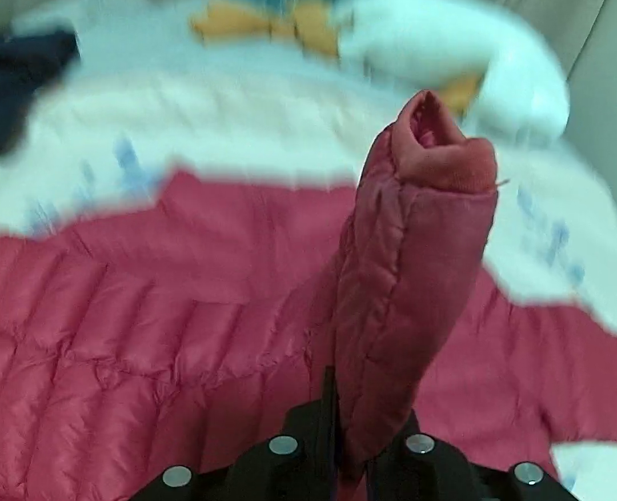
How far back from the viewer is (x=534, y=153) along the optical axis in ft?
1.709

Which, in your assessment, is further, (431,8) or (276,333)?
(431,8)

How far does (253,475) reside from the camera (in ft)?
0.204

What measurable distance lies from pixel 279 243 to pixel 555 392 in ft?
0.873

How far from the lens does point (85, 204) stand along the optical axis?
317 millimetres

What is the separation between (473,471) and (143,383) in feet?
0.584

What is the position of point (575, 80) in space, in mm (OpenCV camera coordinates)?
(1017, -724, 980)

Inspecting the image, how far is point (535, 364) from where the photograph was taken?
237 mm

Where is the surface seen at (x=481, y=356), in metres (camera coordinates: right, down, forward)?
(0.131, 0.080, 0.236)

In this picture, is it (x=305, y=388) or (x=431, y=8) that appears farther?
(x=431, y=8)

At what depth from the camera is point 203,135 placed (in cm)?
42.0

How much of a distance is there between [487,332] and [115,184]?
0.399 meters

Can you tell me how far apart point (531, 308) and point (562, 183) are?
1.216 ft

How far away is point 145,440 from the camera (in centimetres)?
15.7

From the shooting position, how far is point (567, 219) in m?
0.495

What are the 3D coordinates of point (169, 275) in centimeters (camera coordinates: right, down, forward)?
(-10.0, 1.5, 23.7)

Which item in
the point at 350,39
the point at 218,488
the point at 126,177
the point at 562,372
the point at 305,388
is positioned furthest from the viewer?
the point at 350,39

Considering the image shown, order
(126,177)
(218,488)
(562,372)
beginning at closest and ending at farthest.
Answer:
(218,488) < (562,372) < (126,177)

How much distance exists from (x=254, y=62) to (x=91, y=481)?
54.5 cm

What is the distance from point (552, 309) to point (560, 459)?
0.154 m

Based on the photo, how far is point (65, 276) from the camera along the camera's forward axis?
201 mm

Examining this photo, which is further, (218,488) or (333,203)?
(333,203)

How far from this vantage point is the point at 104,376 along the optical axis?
0.171 m
